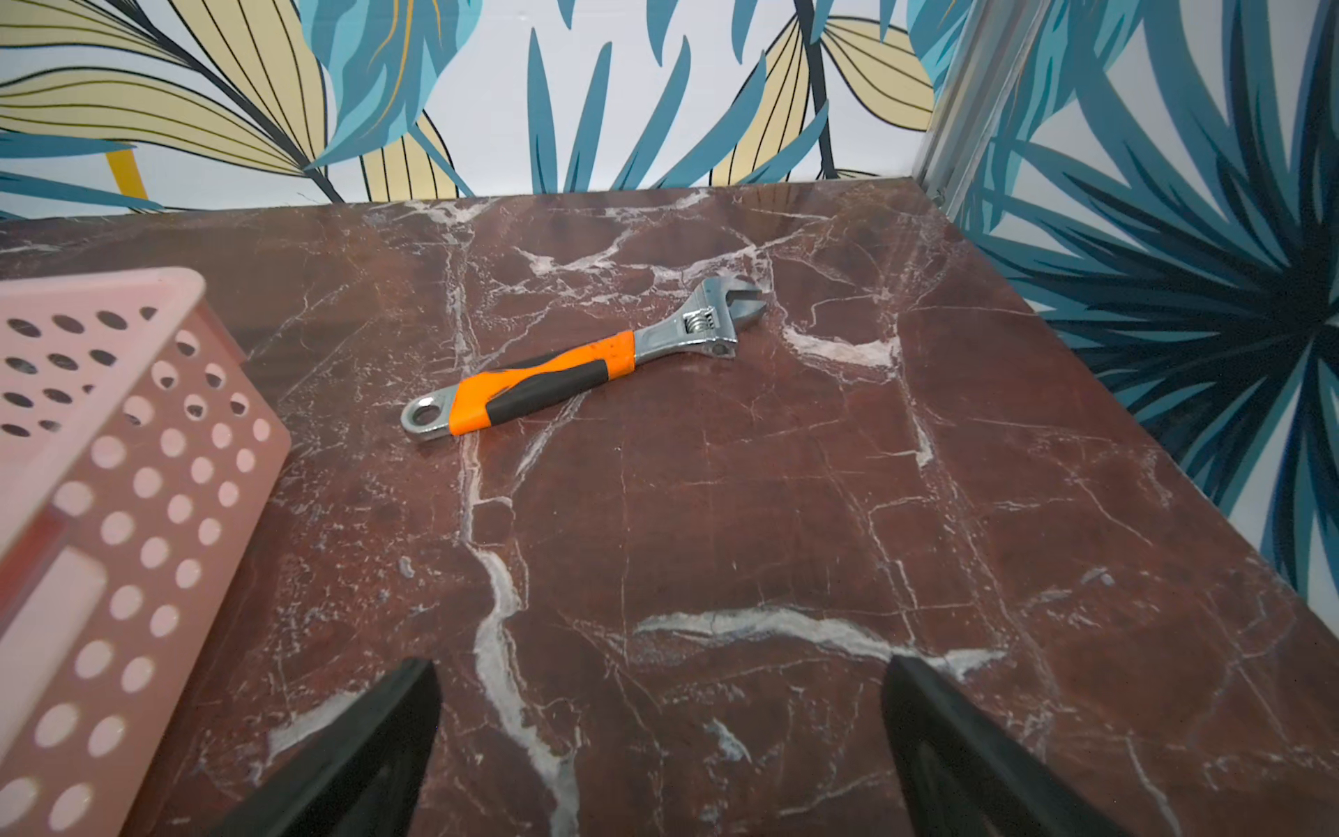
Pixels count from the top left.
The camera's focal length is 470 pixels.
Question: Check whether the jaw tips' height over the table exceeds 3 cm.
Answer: yes

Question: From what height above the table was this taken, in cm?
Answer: The lens's height over the table is 18.0 cm.

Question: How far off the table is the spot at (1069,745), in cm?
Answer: The spot at (1069,745) is 0.0 cm above the table.

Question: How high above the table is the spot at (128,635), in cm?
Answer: Measured up from the table, the spot at (128,635) is at 3.5 cm.

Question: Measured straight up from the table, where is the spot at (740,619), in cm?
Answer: Relative to the table, the height of the spot at (740,619) is 0.0 cm.

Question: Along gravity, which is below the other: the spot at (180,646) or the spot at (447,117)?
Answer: Of the spot at (180,646) and the spot at (447,117), the spot at (180,646) is lower.

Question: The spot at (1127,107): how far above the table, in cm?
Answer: The spot at (1127,107) is 7.8 cm above the table.

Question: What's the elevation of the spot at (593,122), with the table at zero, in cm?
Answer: Relative to the table, the height of the spot at (593,122) is 3.4 cm.

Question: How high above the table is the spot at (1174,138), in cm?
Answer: The spot at (1174,138) is 7.5 cm above the table.

